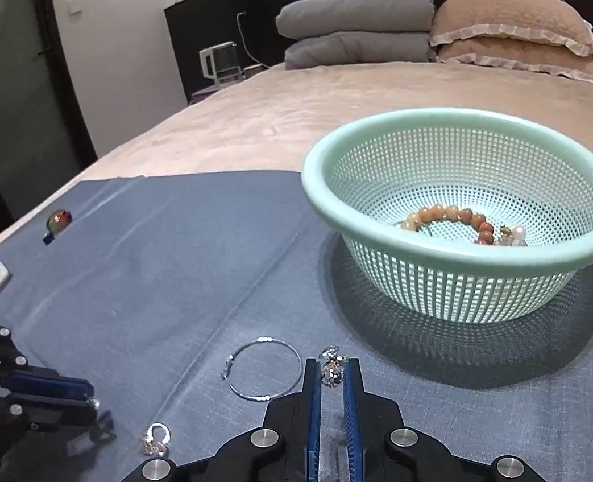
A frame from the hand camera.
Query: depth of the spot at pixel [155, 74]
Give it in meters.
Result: 1.936
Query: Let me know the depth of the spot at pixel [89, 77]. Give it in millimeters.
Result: 1533
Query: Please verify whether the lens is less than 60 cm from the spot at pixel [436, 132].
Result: yep
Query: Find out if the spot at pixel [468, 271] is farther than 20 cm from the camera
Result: nope
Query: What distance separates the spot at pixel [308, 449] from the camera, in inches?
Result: 2.8
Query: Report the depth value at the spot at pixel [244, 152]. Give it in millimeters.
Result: 483
